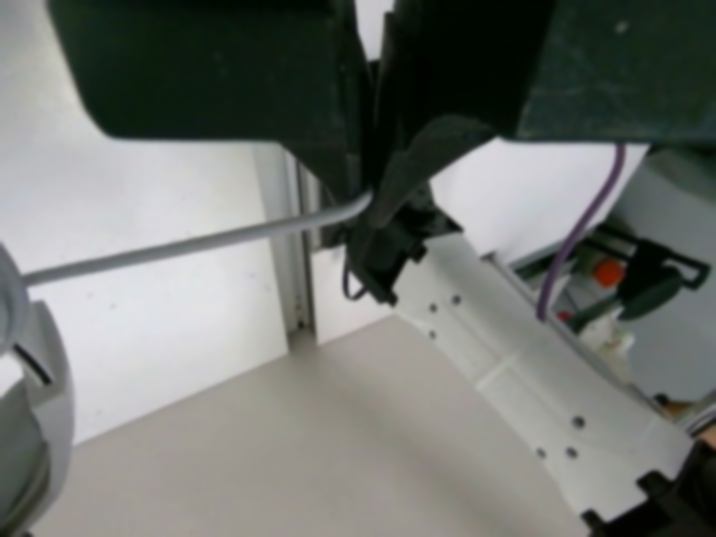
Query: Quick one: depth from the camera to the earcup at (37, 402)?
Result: 5.1 inches
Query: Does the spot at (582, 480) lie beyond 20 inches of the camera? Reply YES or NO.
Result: NO
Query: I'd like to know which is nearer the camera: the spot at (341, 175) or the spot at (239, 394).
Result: the spot at (341, 175)
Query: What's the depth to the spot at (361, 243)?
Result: 13.8 inches
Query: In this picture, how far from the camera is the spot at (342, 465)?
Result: 20.7 inches
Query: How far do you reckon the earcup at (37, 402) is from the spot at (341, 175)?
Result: 4.5 inches
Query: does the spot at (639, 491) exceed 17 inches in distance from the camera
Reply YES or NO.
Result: NO
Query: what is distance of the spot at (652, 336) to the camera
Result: 96.7 inches
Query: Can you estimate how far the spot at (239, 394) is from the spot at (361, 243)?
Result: 13.4 inches
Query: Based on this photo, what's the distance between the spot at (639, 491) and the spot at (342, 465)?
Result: 14.1 inches
